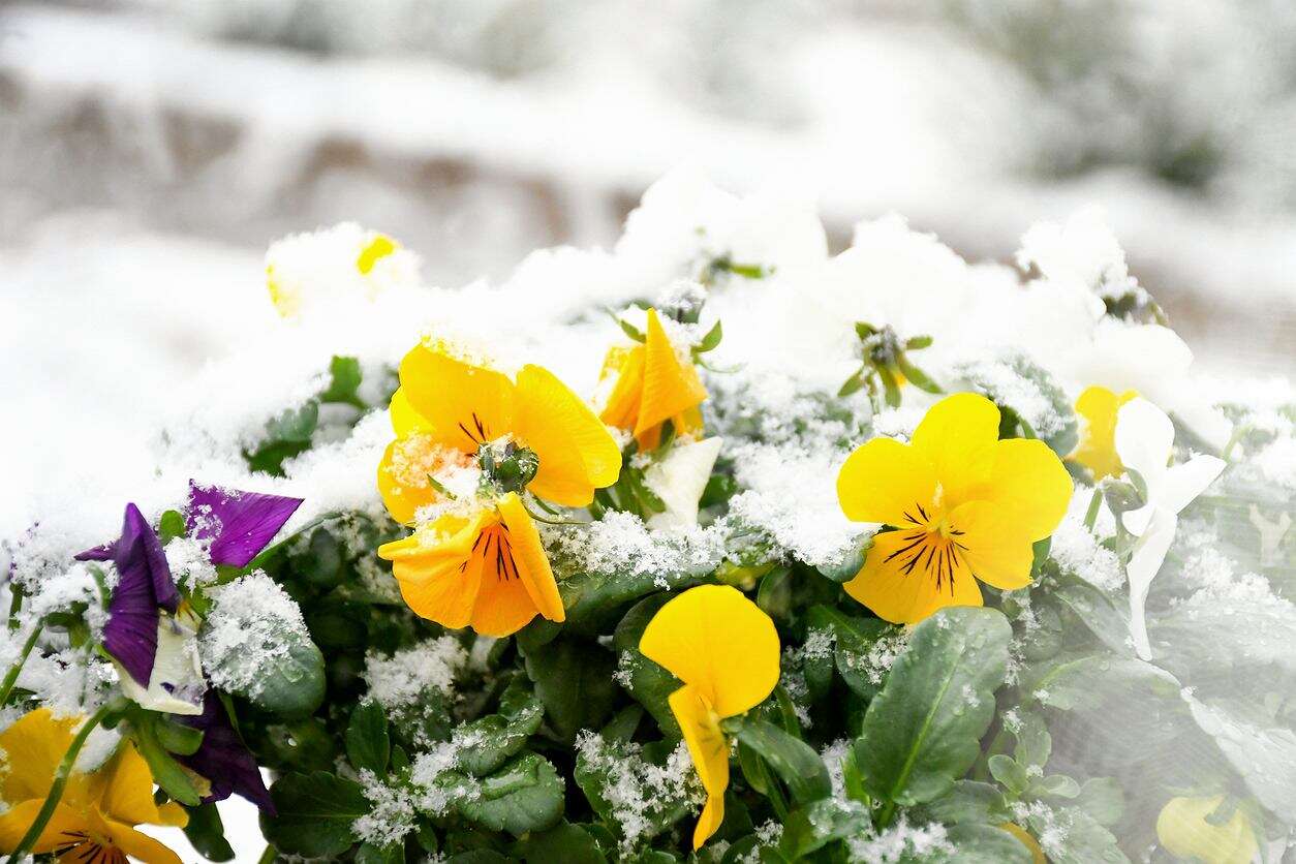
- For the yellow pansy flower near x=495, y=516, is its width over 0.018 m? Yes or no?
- Yes
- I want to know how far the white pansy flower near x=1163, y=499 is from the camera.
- 0.321 m
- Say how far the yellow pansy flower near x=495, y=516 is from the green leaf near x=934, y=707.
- 0.087 m
